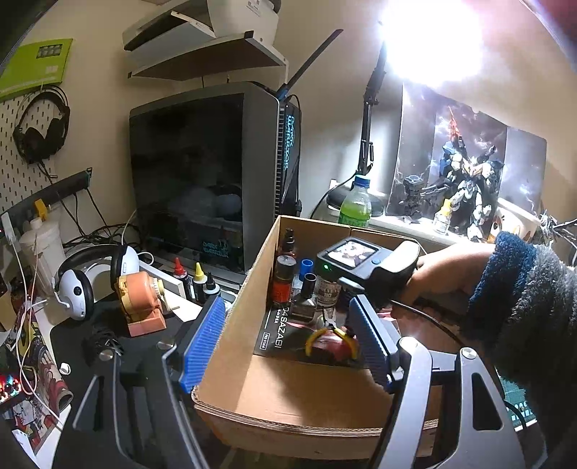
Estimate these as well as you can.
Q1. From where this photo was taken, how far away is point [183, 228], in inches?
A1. About 22.7 in

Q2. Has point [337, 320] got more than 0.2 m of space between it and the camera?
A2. Yes

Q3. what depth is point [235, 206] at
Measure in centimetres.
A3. About 49.2 cm

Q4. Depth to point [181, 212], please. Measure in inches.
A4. About 21.7 in

